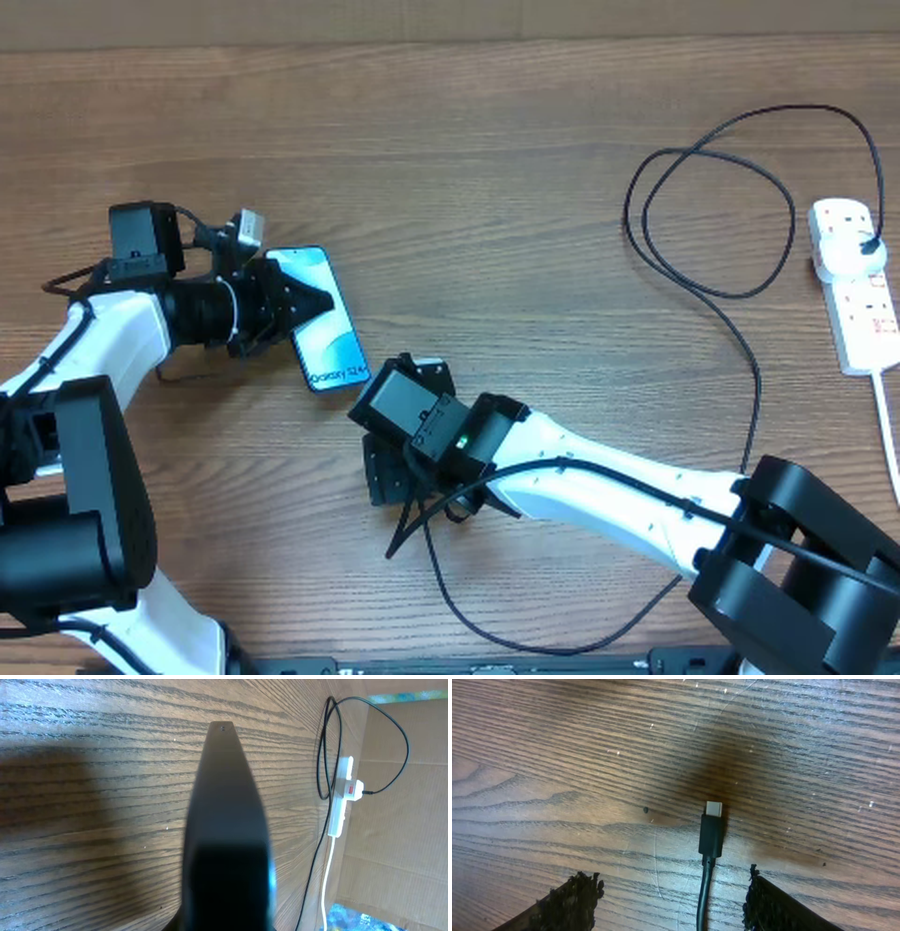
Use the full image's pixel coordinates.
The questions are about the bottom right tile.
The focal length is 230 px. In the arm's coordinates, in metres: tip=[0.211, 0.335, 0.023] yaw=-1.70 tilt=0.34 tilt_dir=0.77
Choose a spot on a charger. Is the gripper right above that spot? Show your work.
Charger: pixel (711, 836)
Where the gripper would land: (690, 854)
Gap right in the picture ≈ 0.012 m
Gap up in the picture ≈ 0.015 m
Picture right, in the arm's axes = (cos(yaw), sin(yaw)) = (cos(-1.70), sin(-1.70)) = (-0.129, -0.992)
Picture up, in the arm's axes = (-sin(yaw), cos(yaw)) = (0.992, -0.129)
Move = gap right × picture right + gap up × picture up = 0.012 × (-0.129, -0.992) + 0.015 × (0.992, -0.129) = (0.013, -0.014) m
Target = tip + move = (0.211, 0.335) + (0.013, -0.014) = (0.224, 0.321) m
Distance to move = √(0.013² + (-0.014)²) = 0.019 m
Lined up (within 0.02 m)? 0.019 < 0.02, so yes
